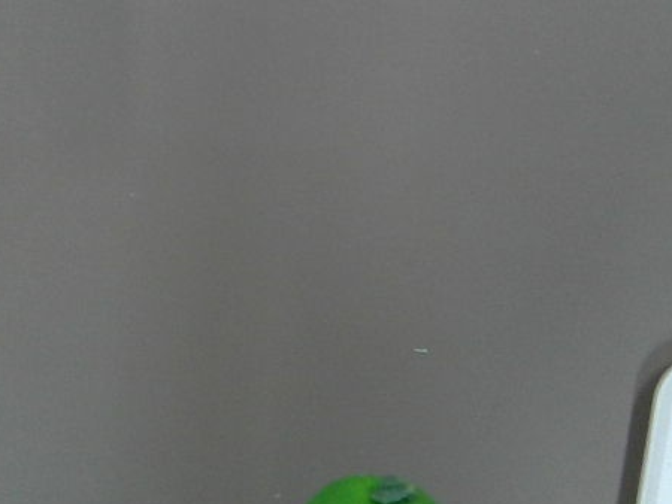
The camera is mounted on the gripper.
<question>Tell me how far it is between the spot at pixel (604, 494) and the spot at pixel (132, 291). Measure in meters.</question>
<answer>Roughly 0.32 meters.</answer>
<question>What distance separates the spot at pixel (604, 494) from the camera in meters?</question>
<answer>Roughly 0.44 meters.</answer>
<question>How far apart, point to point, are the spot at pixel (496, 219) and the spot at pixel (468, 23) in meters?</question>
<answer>Roughly 0.12 meters.</answer>
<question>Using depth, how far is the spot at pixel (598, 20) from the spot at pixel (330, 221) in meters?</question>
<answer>Roughly 0.20 meters.</answer>
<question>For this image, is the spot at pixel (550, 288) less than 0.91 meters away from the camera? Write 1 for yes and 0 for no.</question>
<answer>1</answer>
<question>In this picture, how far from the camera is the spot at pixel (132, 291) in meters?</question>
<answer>Roughly 0.44 meters.</answer>
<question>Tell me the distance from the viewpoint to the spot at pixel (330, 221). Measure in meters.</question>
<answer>Roughly 0.43 meters.</answer>
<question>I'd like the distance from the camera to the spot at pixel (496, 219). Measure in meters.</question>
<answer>Roughly 0.43 meters.</answer>
